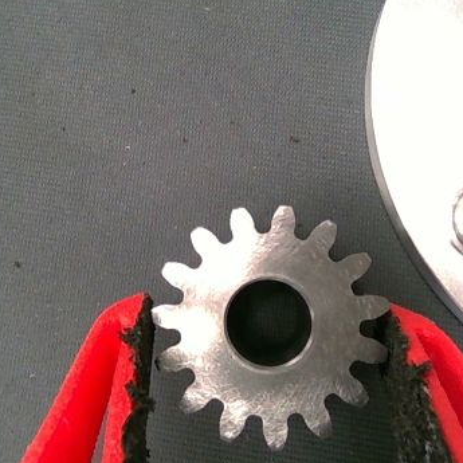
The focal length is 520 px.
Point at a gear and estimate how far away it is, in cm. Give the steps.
Pixel: (283, 389)
Edges: (271, 228), (271, 447)
Size in the image = 447 - 228 = 219 px
True size ≈ 3.8 cm
Depth = focal length * true size / size in the image = 520 * 3.8 / 219 = 9.0 cm
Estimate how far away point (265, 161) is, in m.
0.12
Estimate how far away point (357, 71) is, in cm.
12.3
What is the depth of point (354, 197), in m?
0.12
